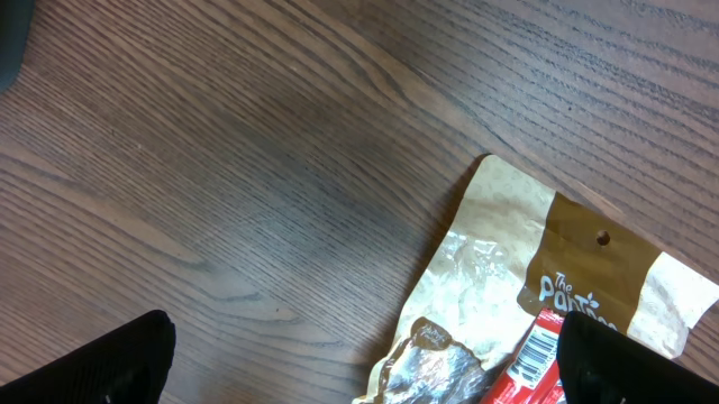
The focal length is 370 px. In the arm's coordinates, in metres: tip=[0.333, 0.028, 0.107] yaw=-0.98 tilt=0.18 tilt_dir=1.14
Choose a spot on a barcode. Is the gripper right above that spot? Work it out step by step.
Barcode: pixel (528, 374)
Where the gripper would land: (379, 203)
Gap right in the picture: about 0.080 m
Gap up in the picture: about -0.078 m
Picture right, in the arm's axes = (cos(yaw), sin(yaw)) = (cos(-0.98), sin(-0.98)) = (0.557, -0.830)
Picture up, in the arm's axes = (-sin(yaw), cos(yaw)) = (0.830, 0.557)
Move = gap right * picture right + gap up * picture up = 0.080 * (0.557, -0.830) + (-0.078) * (0.830, 0.557) = (-0.020, -0.110) m
New position = tip + move = (0.333, 0.028) + (-0.020, -0.110) = (0.313, -0.082) m
Length of the move = sqrt((-0.020)^2 + (-0.110)^2) = 0.112 m
Lined up (within 0.02 m)? 0.112 >= 0.02, so no
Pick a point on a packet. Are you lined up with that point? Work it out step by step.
Packet: pixel (533, 254)
Where the gripper would land: (379, 203)
Gap right in the picture: about 0.080 m
Gap up in the picture: about -0.019 m
Picture right, in the arm's axes = (cos(yaw), sin(yaw)) = (cos(-0.98), sin(-0.98)) = (0.557, -0.830)
Picture up, in the arm's axes = (-sin(yaw), cos(yaw)) = (0.830, 0.557)
Move = gap right * picture right + gap up * picture up = 0.080 * (0.557, -0.830) + (-0.019) * (0.830, 0.557) = (0.029, -0.077) m
New position = tip + move = (0.333, 0.028) + (0.029, -0.077) = (0.362, -0.049) m
Length of the move = sqrt(0.029^2 + (-0.077)^2) = 0.082 m
Lined up (within 0.02 m)? 0.082 >= 0.02, so no
